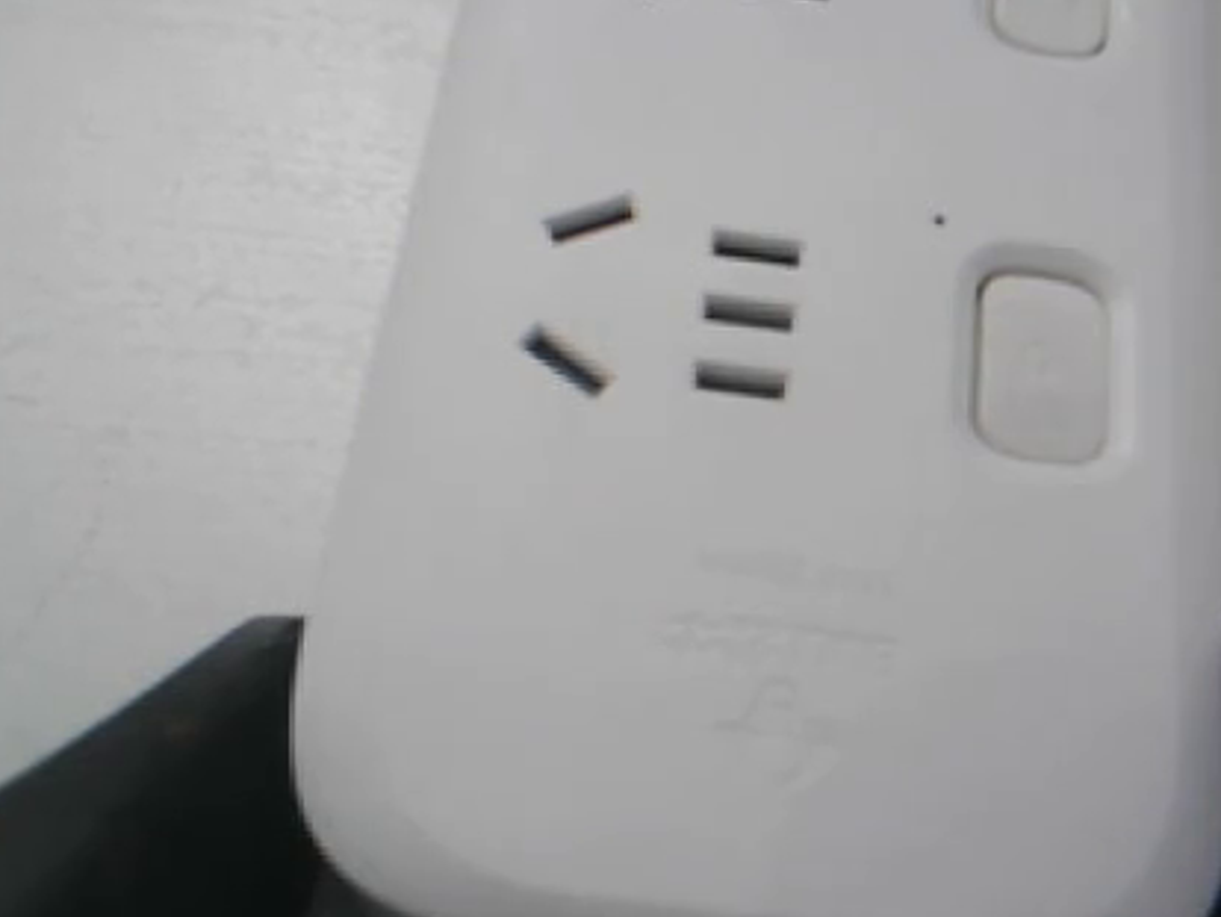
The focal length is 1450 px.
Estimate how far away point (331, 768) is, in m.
0.10
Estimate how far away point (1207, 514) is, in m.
0.12
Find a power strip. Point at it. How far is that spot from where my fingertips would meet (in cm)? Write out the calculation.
Where the fingertips would meet: pixel (776, 781), depth ≈ 12.0 cm
Power strip: pixel (762, 493), depth ≈ 10.9 cm
Forward = object depth − fingertip depth = 10.9 − 12.0 = -1.1 cm
Right of the fingertips ≈ -0.1 cm
Down from the fingertips ≈ -2.4 cm
Distance = √(forward² + right² + down²) = √((-1.1)² + (-0.1)² + (-2.4)²) = 2.6 cm
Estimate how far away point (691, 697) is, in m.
0.10
